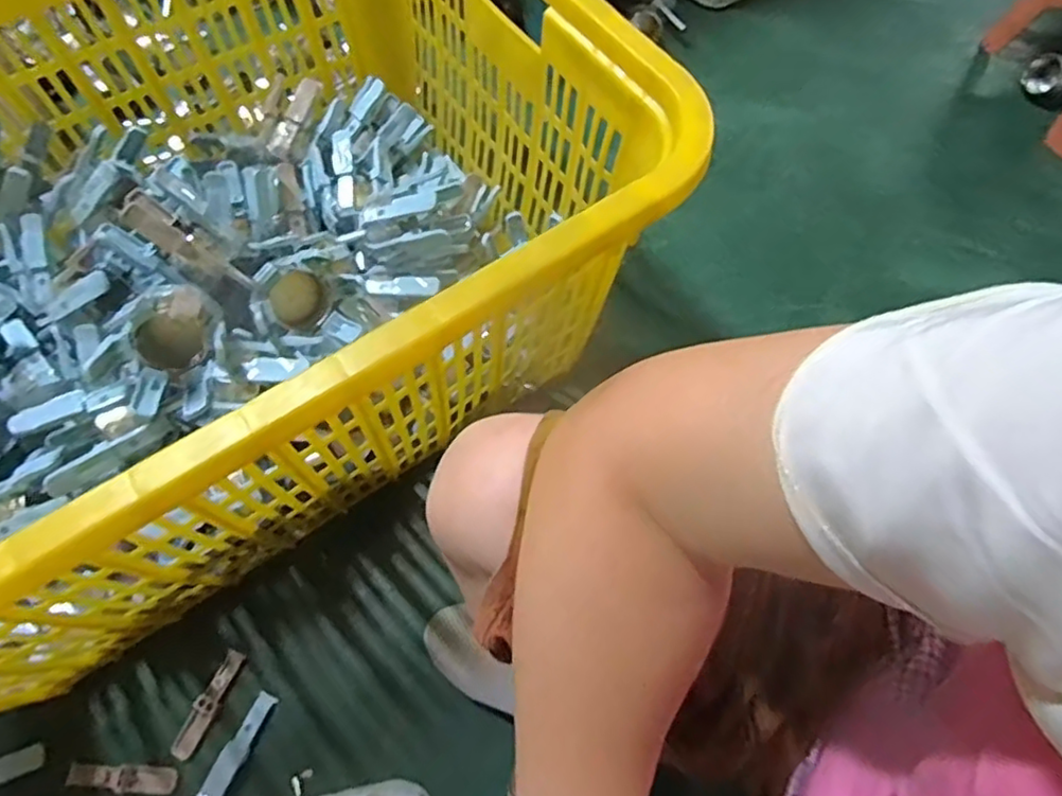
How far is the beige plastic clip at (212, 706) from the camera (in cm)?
66.3
